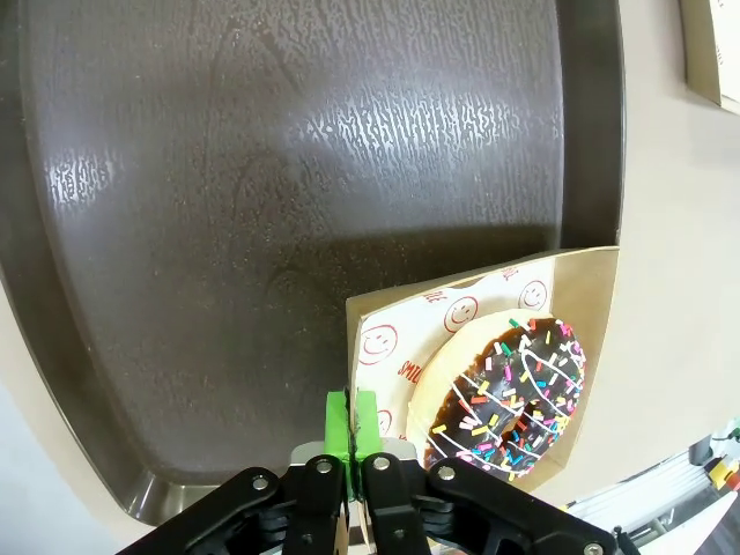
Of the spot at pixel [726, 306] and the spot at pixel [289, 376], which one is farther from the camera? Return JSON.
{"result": "spot at pixel [726, 306]"}
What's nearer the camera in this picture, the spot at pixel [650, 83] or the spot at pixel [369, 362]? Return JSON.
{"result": "spot at pixel [369, 362]"}
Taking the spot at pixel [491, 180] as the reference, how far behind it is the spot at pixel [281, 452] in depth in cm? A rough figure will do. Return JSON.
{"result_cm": 5}
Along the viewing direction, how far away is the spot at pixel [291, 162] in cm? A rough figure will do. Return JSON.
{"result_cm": 16}
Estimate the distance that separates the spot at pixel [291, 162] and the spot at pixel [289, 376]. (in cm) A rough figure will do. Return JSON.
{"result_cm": 10}
